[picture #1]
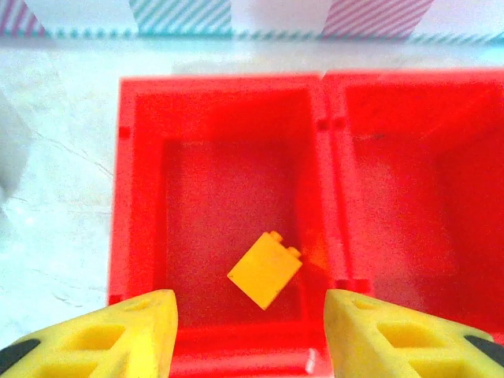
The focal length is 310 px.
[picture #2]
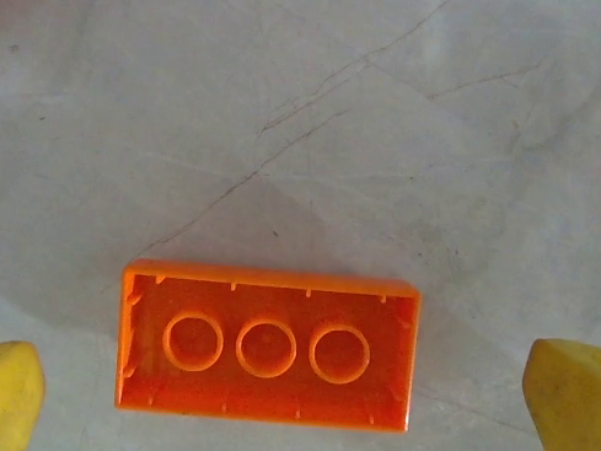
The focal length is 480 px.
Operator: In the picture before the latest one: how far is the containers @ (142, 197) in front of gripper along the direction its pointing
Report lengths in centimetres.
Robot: 9.2 cm
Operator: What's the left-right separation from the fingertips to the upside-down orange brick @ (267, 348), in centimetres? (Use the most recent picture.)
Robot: left: 0.3 cm
